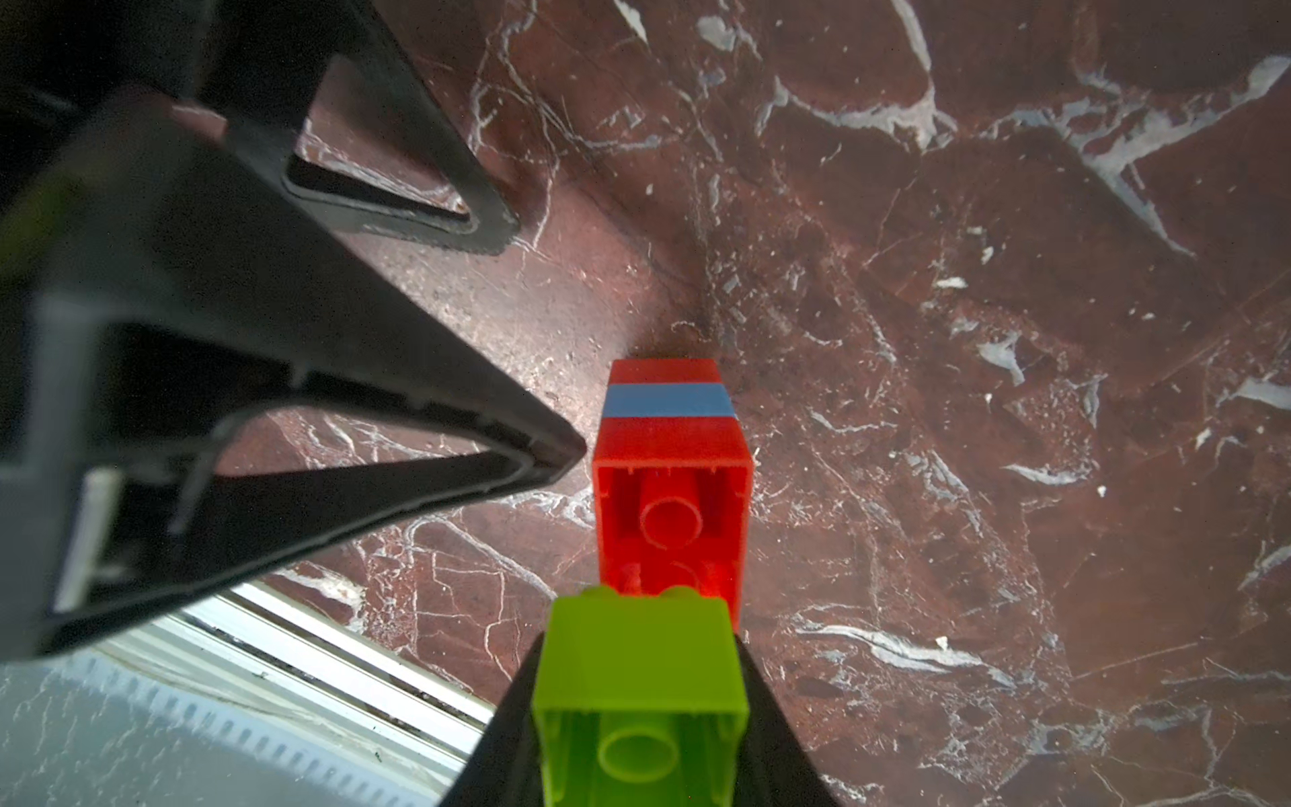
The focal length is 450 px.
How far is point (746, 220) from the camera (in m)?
0.165
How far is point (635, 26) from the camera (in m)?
0.145
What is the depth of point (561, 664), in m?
0.071
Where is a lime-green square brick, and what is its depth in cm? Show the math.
Pixel: (639, 690)
Edges: (533, 697), (746, 697)
Apparent span = 746 - 533 = 213 px
True span ≈ 3.2 cm
Distance = focal length * true span / apparent span = 450 * 3.2 / 213 = 6.8 cm
